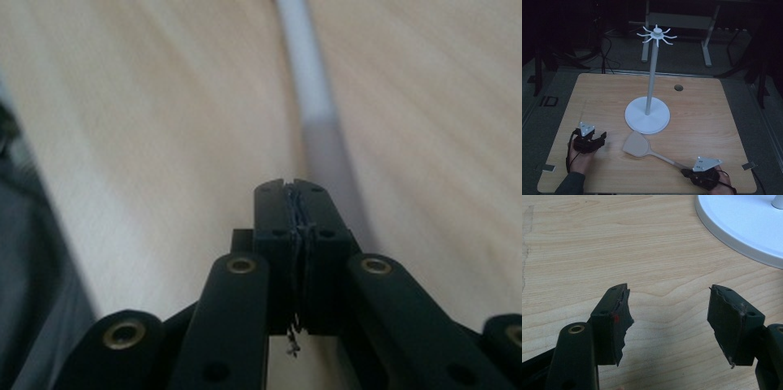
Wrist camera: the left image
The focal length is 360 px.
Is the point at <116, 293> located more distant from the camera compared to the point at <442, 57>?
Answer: nope
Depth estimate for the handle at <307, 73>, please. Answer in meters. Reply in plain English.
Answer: The camera is separated from the handle at <307, 73> by 0.164 meters.
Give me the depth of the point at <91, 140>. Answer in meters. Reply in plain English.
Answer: The point at <91, 140> lies at roughly 0.151 meters from the camera.
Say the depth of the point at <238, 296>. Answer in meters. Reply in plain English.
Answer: Seen from the camera, the point at <238, 296> lies at a depth of 0.063 meters.
